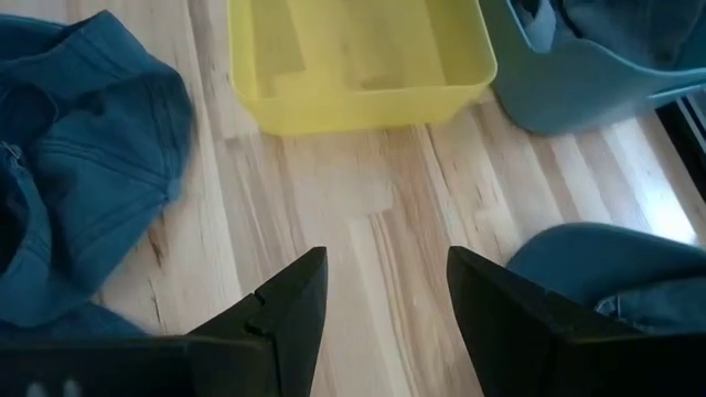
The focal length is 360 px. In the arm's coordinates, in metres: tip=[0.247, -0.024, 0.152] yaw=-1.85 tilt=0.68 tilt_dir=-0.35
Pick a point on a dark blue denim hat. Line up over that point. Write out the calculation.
Dark blue denim hat: pixel (96, 114)
Where the gripper would land: (358, 293)
Offset right in the image ≈ -0.194 m
Offset up in the image ≈ 0.121 m
Image right, in the arm's axes = (cos(yaw), sin(yaw)) = (cos(-1.85), sin(-1.85)) = (-0.276, -0.961)
Image up, in the arm's axes = (-sin(yaw), cos(yaw)) = (0.961, -0.276)
Move = offset right × image right + offset up × image up = -0.194 × (-0.276, -0.961) + 0.121 × (0.961, -0.276) = (0.170, 0.153) m
Goal = tip + move = (0.247, -0.024) + (0.170, 0.153) = (0.417, 0.129) m
Length of the move = √(0.170² + 0.153²) = 0.229 m
Lined up before moving (within 0.02 m)? 0.229 ≥ 0.02, so no
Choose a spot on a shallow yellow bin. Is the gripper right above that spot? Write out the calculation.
Shallow yellow bin: pixel (346, 64)
Where the gripper would land: (358, 293)
Offset right in the image ≈ -0.011 m
Offset up in the image ≈ 0.200 m
Image right, in the arm's axes = (cos(yaw), sin(yaw)) = (cos(-1.85), sin(-1.85)) = (-0.276, -0.961)
Image up, in the arm's axes = (-sin(yaw), cos(yaw)) = (0.961, -0.276)
Move = offset right × image right + offset up × image up = -0.011 × (-0.276, -0.961) + 0.200 × (0.961, -0.276) = (0.195, -0.045) m
Goal = tip + move = (0.247, -0.024) + (0.195, -0.045) = (0.442, -0.069) m
Length of the move = √(0.195² + (-0.045)²) = 0.200 m
Lined up (within 0.02 m)? 0.200 ≥ 0.02, so no
